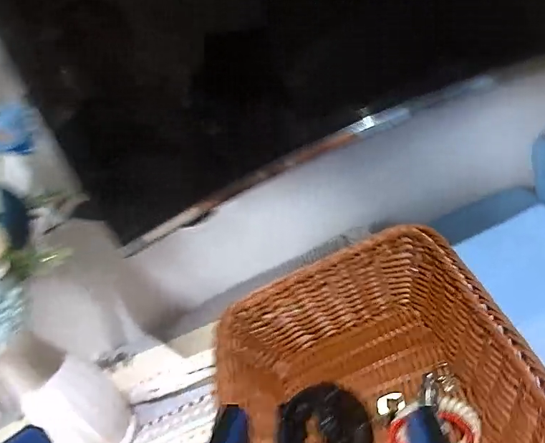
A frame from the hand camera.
From the viewpoint of this photo, the spot at (324, 394) is 0.251 metres away.
Seen from the camera, the spot at (540, 203) lies at a depth of 0.396 metres.
From the look of it, the spot at (382, 164) is 0.424 metres from the camera.
The distance separating the spot at (127, 409) and the spot at (382, 164) is roughly 0.349 metres.
From where the picture was taken, the spot at (530, 375) is about 0.192 metres away.
The straight-line distance between the spot at (365, 352) and the spot at (324, 394) is 0.094 metres.
The spot at (365, 352) lies at roughly 0.335 metres from the camera.
From where the picture was taken, the spot at (89, 348) is about 0.475 metres away.
